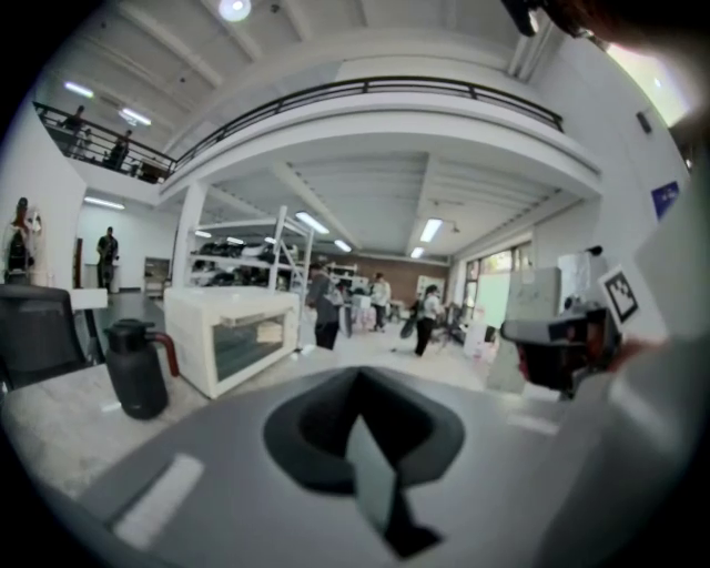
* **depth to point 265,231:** 1.8 metres
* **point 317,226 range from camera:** 3.7 metres
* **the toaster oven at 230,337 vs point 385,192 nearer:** the toaster oven at 230,337
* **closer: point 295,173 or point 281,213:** point 281,213
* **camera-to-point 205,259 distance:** 1.7 metres
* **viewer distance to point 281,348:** 0.6 metres
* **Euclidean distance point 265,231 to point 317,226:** 2.0 metres
